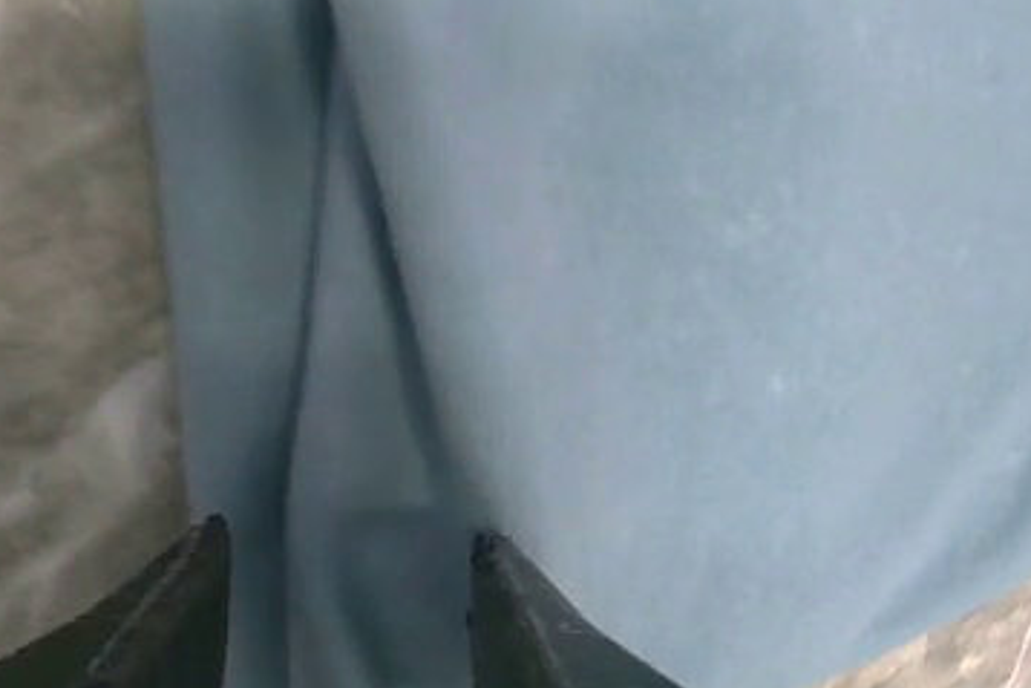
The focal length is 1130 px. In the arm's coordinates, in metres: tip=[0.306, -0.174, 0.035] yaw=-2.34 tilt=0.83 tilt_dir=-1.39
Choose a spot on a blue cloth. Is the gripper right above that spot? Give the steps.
Blue cloth: pixel (689, 128)
Where the gripper would land: (308, 531)
Gap right in the picture ~ 0.066 m
Gap up in the picture ~ 0.057 m
Picture right, in the arm's axes = (cos(yaw), sin(yaw)) = (cos(-2.34), sin(-2.34)) = (-0.696, -0.718)
Picture up, in the arm's axes = (-sin(yaw), cos(yaw)) = (0.718, -0.696)
Move = gap right * picture right + gap up * picture up = 0.066 * (-0.696, -0.718) + 0.057 * (0.718, -0.696) = (-0.005, -0.087) m
New position = tip + move = (0.306, -0.174) + (-0.005, -0.087) = (0.301, -0.261) m
Distance to move = sqrt((-0.005)**2 + (-0.087)**2) = 0.087 m
Lined up (within 0.02 m)? 0.087 >= 0.02, so no
